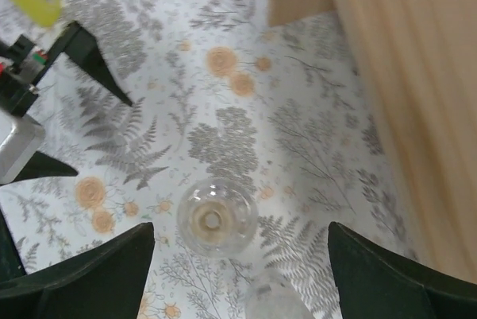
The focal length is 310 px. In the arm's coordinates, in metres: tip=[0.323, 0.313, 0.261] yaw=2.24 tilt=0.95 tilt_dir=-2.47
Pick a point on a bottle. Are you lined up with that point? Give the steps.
Bottle: at (42, 9)
Spot straight below the gripper: (243, 220)
Gap right in the image ≈ -0.249 m
Gap up in the image ≈ 0.259 m
Image right, in the arm's axes = (cos(yaw), sin(yaw)) = (cos(2.24), sin(2.24)) = (-0.620, 0.784)
Image up, in the arm's axes = (-sin(yaw), cos(yaw)) = (-0.784, -0.620)
Move = gap right × image right + gap up × image up = -0.249 × (-0.620, 0.784) + 0.259 × (-0.784, -0.620) = (-0.049, -0.356) m
New position = tip + move = (0.323, 0.313) + (-0.049, -0.356) = (0.274, -0.043) m
Length of the move = √((-0.049)² + (-0.356)²) = 0.359 m
Lined up (within 0.02 m)? 0.359 ≥ 0.02, so no
